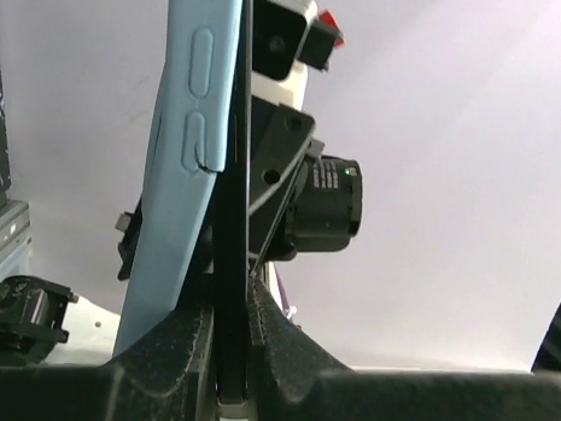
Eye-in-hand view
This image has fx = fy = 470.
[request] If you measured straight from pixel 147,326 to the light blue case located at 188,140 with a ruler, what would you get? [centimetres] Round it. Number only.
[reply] 5
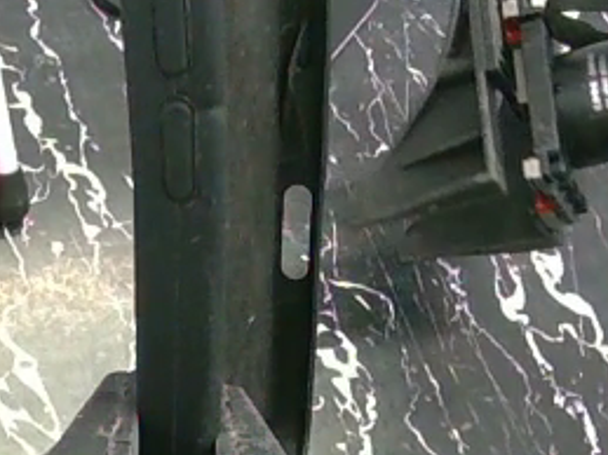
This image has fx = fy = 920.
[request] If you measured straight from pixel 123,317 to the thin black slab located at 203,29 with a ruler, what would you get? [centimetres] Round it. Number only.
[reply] 35
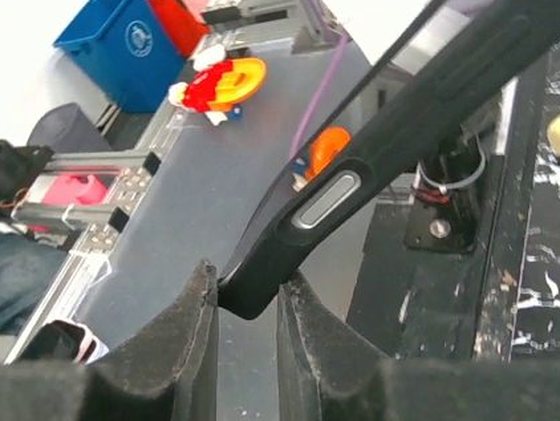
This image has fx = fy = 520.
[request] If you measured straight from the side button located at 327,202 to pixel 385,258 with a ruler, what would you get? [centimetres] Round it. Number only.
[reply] 46
